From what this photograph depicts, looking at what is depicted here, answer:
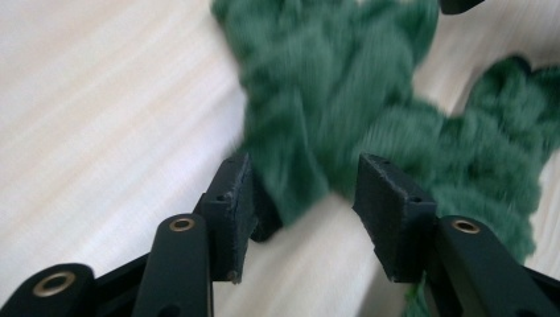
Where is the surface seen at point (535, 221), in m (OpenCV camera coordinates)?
(0.166, 0.041, 0.185)

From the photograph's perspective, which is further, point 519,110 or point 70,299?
point 519,110

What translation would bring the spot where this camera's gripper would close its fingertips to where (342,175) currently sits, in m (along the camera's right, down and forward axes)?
(0.021, 0.001, 0.028)

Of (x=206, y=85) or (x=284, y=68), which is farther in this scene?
(x=206, y=85)

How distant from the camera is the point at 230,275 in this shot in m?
0.073

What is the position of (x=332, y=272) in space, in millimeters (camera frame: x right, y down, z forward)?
(29, 64, 162)

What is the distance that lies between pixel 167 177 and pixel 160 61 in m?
0.089

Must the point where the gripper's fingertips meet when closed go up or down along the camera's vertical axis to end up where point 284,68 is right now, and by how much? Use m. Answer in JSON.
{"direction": "up", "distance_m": 0.053}

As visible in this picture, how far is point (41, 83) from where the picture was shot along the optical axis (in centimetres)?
18.9

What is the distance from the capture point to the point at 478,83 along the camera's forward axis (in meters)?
0.218

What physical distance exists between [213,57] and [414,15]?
0.134 metres

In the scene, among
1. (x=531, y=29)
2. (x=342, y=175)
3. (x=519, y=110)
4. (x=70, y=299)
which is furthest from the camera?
(x=531, y=29)

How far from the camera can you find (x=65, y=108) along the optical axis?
18.4 centimetres

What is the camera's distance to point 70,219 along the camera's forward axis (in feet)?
0.520

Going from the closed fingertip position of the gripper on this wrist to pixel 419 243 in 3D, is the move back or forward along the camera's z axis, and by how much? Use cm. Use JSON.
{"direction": "back", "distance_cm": 3.9}

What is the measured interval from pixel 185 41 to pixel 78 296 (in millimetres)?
200

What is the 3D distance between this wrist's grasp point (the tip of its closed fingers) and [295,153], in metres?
0.014

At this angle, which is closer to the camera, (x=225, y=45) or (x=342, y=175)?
(x=342, y=175)

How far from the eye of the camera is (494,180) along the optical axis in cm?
16.1

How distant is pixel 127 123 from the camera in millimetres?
184

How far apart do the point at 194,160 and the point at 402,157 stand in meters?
0.120

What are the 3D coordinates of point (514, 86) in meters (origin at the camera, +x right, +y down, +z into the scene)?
(0.166, -0.051, 0.202)

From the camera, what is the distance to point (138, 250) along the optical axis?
0.156 meters

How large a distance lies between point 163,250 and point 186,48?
0.187 m

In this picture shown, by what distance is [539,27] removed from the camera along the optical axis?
0.851ft

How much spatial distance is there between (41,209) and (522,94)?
1.031 ft

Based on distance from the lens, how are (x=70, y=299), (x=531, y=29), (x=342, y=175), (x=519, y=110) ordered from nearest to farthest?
(x=70, y=299)
(x=342, y=175)
(x=519, y=110)
(x=531, y=29)
